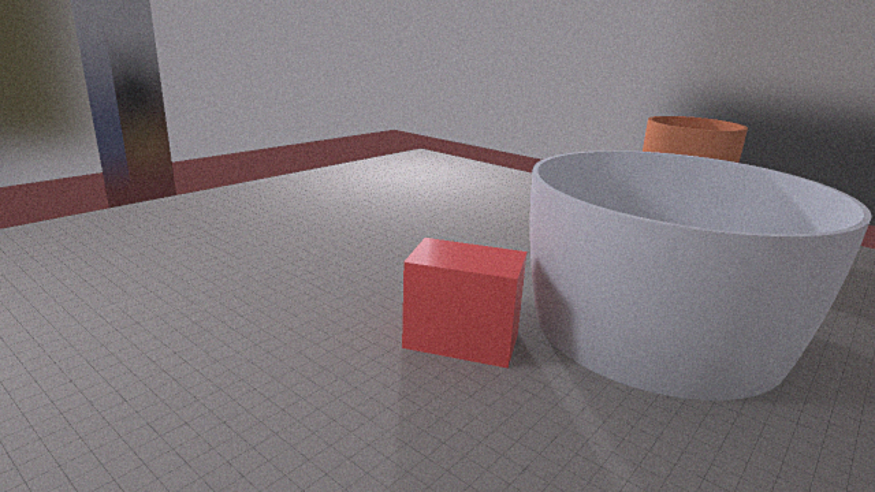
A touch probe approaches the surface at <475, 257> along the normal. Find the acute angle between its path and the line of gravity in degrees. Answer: Approximately 0 deg
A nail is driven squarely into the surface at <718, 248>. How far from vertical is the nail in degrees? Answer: Approximately 89 deg
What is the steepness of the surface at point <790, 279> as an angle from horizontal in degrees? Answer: Approximately 86 deg
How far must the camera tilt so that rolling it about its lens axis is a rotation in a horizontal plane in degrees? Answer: Approximately 68 deg
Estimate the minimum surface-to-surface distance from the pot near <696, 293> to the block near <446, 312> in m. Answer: Approximately 0.008 metres
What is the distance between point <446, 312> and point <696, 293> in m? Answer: Approximately 0.169 metres
